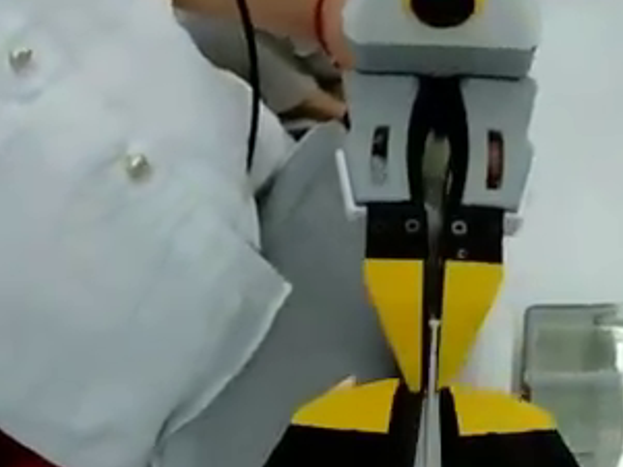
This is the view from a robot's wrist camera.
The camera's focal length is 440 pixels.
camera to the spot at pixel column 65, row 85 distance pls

20.0 centimetres

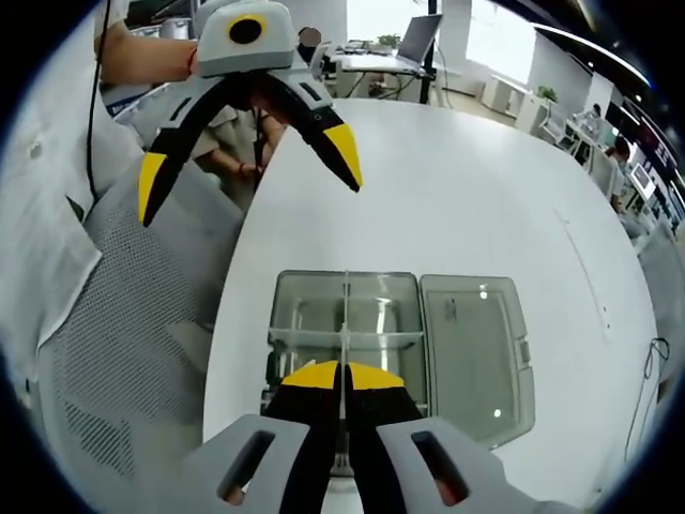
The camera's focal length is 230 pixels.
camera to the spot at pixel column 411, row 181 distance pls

31.8 centimetres

